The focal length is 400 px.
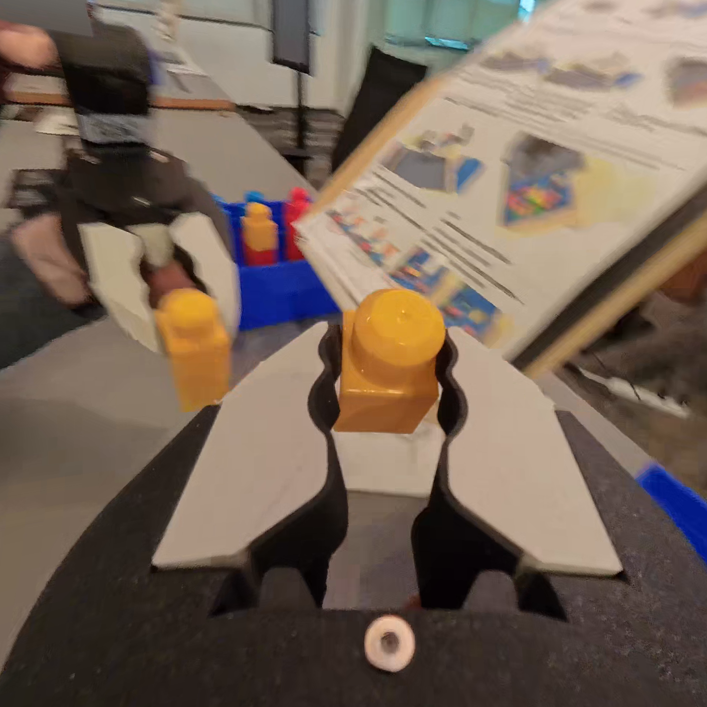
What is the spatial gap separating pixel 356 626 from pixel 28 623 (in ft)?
0.145

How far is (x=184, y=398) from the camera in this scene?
277mm

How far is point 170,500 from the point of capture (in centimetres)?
7.2

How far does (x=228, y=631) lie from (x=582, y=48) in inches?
17.79

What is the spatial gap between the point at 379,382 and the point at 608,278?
7.20 inches

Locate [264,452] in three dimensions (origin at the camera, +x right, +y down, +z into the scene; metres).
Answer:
(-0.017, 0.020, 0.081)

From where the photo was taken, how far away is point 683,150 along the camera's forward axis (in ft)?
0.751

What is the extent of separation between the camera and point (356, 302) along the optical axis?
330 millimetres

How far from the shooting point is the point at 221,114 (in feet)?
5.657

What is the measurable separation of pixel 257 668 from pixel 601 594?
47mm

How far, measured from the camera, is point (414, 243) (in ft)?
1.113

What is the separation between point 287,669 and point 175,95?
214.1 cm

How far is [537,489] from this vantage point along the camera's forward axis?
2.75 inches

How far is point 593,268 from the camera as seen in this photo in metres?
0.230

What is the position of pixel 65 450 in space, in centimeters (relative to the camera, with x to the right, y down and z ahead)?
(-27.7, 9.6, 41.8)

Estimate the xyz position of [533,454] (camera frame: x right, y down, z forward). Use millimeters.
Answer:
(36, 20, 77)

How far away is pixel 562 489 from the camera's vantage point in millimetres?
69
